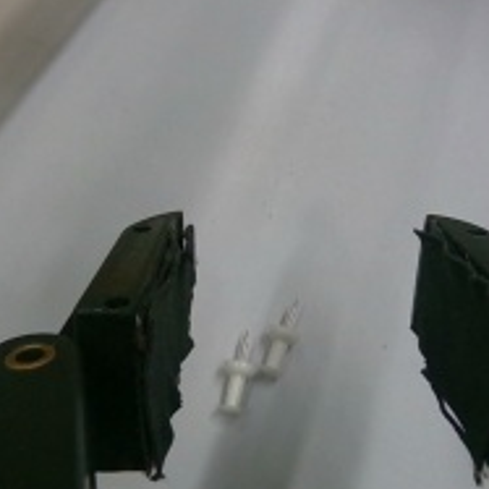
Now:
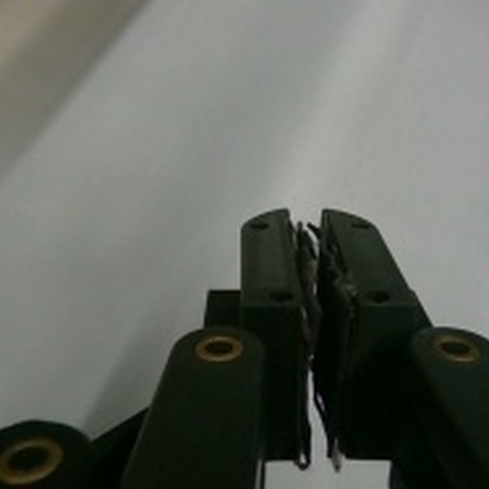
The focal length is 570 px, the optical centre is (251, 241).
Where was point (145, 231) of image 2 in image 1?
[66, 264]
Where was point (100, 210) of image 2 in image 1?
[22, 246]
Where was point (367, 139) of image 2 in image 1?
[286, 158]
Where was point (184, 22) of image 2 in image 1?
[106, 55]
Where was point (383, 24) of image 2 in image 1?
[302, 44]
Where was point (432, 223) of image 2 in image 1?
[350, 236]
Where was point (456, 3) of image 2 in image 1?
[374, 19]
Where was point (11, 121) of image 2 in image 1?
out of view
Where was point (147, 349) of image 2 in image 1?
hidden
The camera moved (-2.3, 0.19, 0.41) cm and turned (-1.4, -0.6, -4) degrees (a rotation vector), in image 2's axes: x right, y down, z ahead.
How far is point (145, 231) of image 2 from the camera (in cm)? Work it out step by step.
In image 1: (66, 264)
Lens distortion: small
Without the rotation = (66, 264) rotated by (1.4, 0.6, 4) degrees = (72, 237)
Disparity in x = 72 − 145 = -73 px
Pixels from centre = 72 − 251 = -179 px
Depth = (focal length × move right − pixels from centre × move ahead) / disparity = (570 × (-2.3) − (-179) × 0.41) / (-73) = (-1311 − (-73.39)) / (-73) = -1237.61 / (-73) = 17.0 cm
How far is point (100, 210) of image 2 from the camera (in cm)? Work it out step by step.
In image 1: (22, 246)
Lens distortion: small
Without the rotation = (22, 246) rotated by (1.4, 0.6, 4) degrees = (29, 216)
Disparity in x = 29 − 100 = -71 px
Pixels from centre = 29 − 251 = -222 px
Depth = (focal length × move right − pixels from centre × move ahead) / disparity = (570 × (-2.3) − (-222) × 0.41) / (-71) = (-1311 − (-91.02)) / (-71) = -1219.98 / (-71) = 17.2 cm
